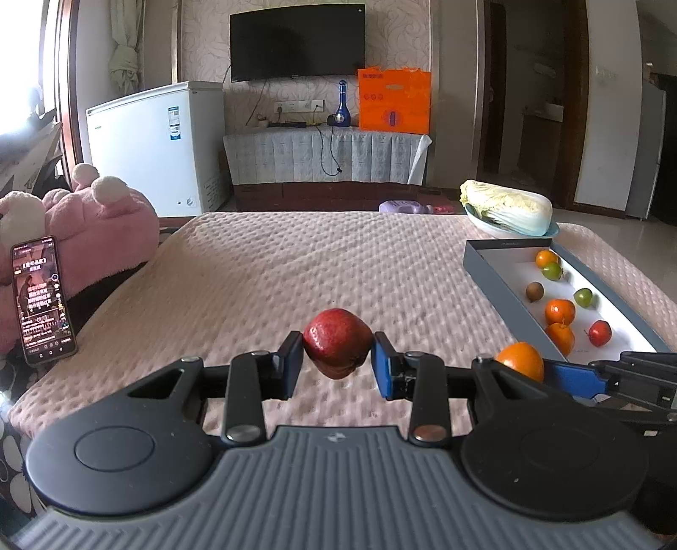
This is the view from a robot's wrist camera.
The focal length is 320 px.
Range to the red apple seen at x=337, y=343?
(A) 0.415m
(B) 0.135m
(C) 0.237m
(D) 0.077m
B
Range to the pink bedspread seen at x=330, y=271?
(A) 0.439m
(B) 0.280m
A
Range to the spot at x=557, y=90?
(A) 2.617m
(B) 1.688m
A
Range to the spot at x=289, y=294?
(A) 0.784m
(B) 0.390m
B
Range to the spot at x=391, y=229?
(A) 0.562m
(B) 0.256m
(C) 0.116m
A
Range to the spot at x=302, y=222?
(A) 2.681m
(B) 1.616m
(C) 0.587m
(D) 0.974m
C
